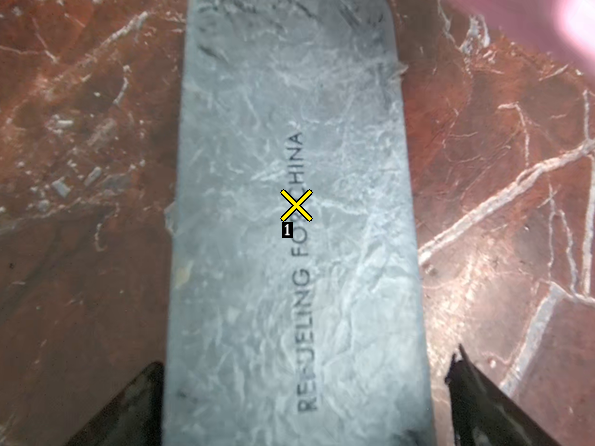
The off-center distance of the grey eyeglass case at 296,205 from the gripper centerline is 3 mm to the left.
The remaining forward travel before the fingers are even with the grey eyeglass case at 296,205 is 14 mm.
